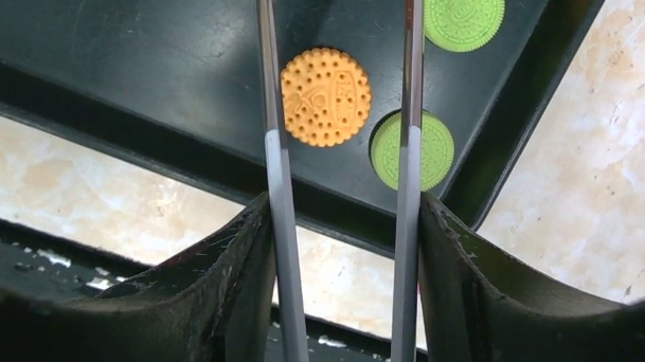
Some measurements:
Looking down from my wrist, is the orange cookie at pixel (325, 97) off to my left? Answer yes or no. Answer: yes
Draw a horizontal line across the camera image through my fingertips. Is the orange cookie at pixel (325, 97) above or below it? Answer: above
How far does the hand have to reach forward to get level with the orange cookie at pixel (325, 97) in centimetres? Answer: roughly 8.0 cm
